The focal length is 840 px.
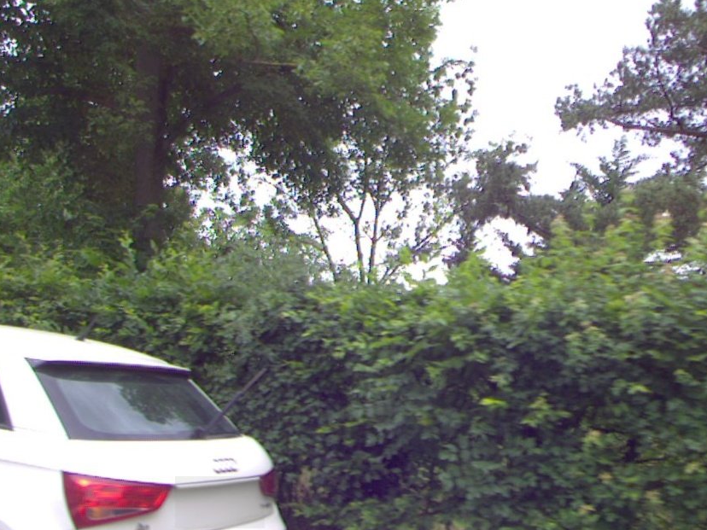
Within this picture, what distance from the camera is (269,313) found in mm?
5238

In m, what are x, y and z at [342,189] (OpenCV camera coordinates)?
(-0.14, -1.05, 12.99)

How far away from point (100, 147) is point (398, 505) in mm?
7647

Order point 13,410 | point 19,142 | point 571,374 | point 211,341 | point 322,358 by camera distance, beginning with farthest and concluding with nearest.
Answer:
point 19,142 → point 211,341 → point 322,358 → point 571,374 → point 13,410

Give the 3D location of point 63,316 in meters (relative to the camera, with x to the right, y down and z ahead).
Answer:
(-2.12, 0.38, 6.36)

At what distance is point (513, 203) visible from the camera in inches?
465

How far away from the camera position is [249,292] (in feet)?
17.8

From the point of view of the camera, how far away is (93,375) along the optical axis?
12.8ft

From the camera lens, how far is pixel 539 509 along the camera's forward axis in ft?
13.4

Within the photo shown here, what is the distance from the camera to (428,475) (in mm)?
4940

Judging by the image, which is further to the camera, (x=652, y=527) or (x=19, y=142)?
(x=19, y=142)

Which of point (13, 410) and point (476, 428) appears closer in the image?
point (13, 410)

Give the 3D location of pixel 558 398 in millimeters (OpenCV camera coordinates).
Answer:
(1026, 642, 4107)

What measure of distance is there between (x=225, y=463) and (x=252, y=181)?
41.7 ft

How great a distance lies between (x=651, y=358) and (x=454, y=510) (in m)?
1.29

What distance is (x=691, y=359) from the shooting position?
12.5ft

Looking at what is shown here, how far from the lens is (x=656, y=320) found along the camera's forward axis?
12.8 ft

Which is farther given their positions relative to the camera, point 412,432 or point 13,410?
point 412,432

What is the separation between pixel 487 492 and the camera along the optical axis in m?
4.05

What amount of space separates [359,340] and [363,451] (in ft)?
2.24

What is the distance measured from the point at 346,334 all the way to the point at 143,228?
5.13 meters

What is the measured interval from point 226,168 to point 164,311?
10809 millimetres

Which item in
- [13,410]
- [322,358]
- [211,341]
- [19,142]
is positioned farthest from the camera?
[19,142]
